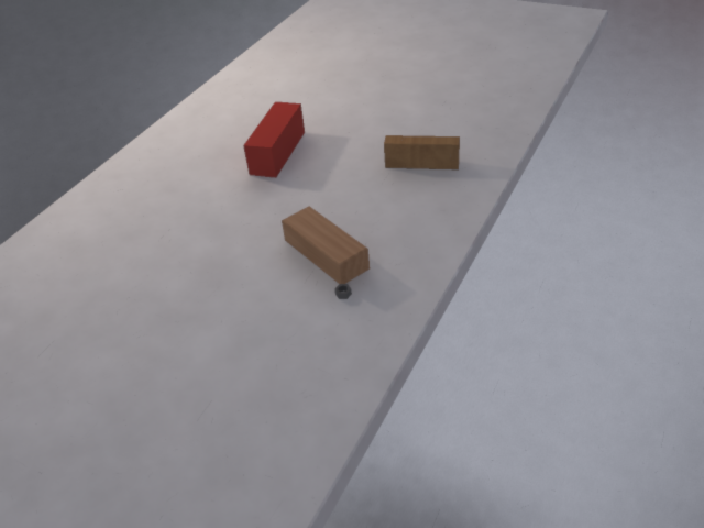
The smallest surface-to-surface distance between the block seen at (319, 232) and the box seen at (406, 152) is 15.1 centimetres.
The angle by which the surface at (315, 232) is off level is 0°.
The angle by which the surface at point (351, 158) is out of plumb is 90°.
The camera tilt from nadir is 49°.
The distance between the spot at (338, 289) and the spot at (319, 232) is 7.9 centimetres.
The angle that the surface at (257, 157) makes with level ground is 90°.
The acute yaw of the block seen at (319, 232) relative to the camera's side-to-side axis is 51°.
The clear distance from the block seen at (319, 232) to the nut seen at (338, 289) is 0.5 centimetres.
